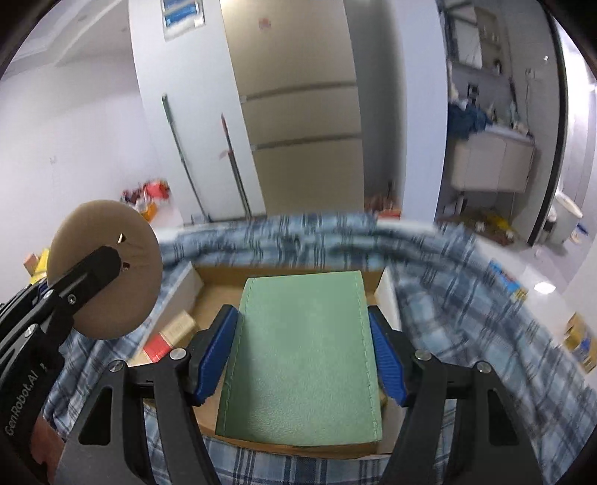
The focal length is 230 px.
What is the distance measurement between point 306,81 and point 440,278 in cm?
92.7

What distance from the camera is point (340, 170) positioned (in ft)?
3.394

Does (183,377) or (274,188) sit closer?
(183,377)

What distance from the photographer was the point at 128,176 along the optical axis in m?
2.301

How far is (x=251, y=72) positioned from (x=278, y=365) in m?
1.062

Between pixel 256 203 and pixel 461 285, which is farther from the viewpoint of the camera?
pixel 256 203

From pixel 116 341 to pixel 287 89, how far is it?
101.6 cm

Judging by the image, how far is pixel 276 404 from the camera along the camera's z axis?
0.265ft

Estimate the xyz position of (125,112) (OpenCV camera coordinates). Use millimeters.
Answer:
(-2250, -1791, 1941)

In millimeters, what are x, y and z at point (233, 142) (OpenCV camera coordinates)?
(-367, -608, 1168)

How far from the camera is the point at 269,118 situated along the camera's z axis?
2.931 ft

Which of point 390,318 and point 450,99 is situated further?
point 450,99

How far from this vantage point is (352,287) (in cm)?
12.7

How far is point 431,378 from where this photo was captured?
0.060 m

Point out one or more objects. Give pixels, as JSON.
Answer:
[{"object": "open cardboard box", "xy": [283, 274]}]

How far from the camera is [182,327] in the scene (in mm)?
182

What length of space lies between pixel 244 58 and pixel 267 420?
1.108 m

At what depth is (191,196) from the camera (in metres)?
1.703
